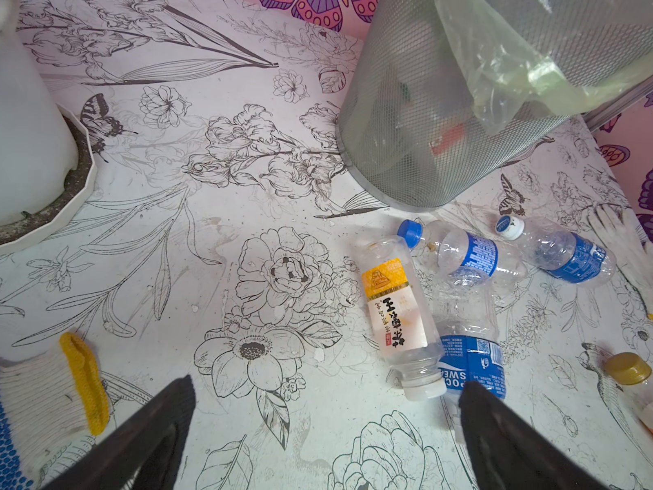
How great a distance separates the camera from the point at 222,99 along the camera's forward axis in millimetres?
368

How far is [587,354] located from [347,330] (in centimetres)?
37.0

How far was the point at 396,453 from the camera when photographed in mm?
274

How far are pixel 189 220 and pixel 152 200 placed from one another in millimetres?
43

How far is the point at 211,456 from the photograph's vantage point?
230 mm

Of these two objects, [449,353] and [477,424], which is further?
[449,353]

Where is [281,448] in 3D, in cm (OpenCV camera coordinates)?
(-3.9, 16.9, 24.6)

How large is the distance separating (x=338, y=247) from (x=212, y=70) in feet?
0.962

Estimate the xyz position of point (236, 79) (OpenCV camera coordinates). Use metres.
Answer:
(-0.127, -0.223, 0.390)

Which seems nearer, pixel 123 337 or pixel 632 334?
pixel 123 337

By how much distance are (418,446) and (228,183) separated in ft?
1.105

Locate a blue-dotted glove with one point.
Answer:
(1, 403)

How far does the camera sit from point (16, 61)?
17.6 cm

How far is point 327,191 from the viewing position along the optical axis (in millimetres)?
365

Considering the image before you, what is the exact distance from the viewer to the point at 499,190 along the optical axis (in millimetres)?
478

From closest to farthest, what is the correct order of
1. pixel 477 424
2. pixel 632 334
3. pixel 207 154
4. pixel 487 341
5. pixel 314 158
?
pixel 477 424, pixel 487 341, pixel 207 154, pixel 314 158, pixel 632 334

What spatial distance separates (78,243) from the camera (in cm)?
25.7

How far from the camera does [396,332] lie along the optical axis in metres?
0.280
